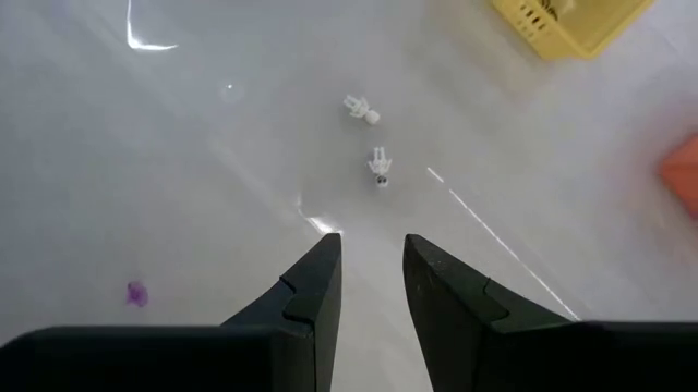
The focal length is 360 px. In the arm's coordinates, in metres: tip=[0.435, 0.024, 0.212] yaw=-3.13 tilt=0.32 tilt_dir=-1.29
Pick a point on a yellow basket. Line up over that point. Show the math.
Yellow basket: at (592, 21)
Spot straight below the gripper: (379, 203)
Error right in the picture ≈ 0.178 m
Error up in the picture ≈ 0.155 m
Picture right, in the arm's axes = (cos(yaw), sin(yaw)) = (cos(-3.13), sin(-3.13)) = (-1.000, -0.012)
Picture up, in the arm's axes = (-sin(yaw), cos(yaw)) = (0.012, -1.000)
Move = error right * picture right + error up * picture up = 0.178 * (-1.000, -0.012) + 0.155 * (0.012, -1.000) = (-0.176, -0.157) m
New position = tip + move = (0.435, 0.024) + (-0.176, -0.157) = (0.259, -0.133) m
Length of the move = sqrt((-0.176)^2 + (-0.157)^2) = 0.236 m
Lined up to begin with (within 0.02 m)? 0.236 >= 0.02, so no
